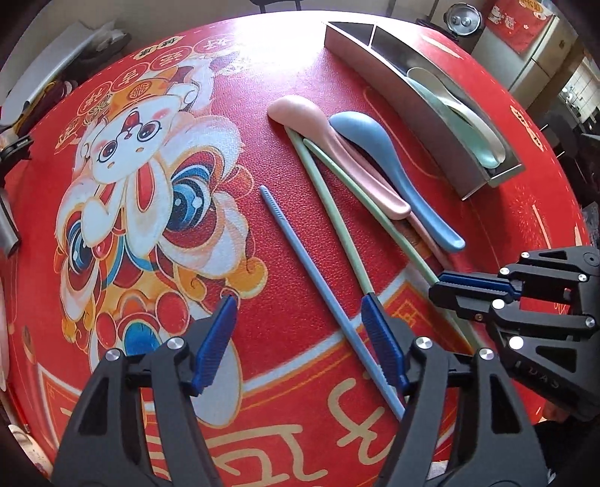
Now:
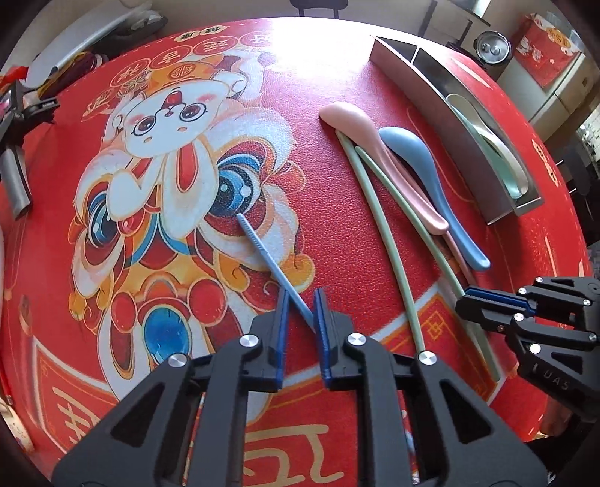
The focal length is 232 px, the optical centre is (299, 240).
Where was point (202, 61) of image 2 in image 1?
[157, 77]
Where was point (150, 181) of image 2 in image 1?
[115, 205]
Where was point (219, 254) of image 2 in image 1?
[177, 267]
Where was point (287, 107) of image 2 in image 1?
[236, 110]
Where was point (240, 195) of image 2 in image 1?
[192, 207]
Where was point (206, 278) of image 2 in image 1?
[169, 291]
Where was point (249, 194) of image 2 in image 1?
[200, 205]
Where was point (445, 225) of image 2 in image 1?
[407, 208]
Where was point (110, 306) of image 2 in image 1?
[94, 327]
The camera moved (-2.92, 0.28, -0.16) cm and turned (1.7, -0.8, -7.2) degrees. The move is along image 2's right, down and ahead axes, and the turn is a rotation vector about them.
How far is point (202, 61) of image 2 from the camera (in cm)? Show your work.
In image 1: (157, 77)
Lens distortion: too large to triangulate
Estimated depth ≈ 21.5 cm
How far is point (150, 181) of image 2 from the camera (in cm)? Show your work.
In image 1: (115, 205)
Lens distortion: too large to triangulate
Estimated depth ≈ 14.9 cm
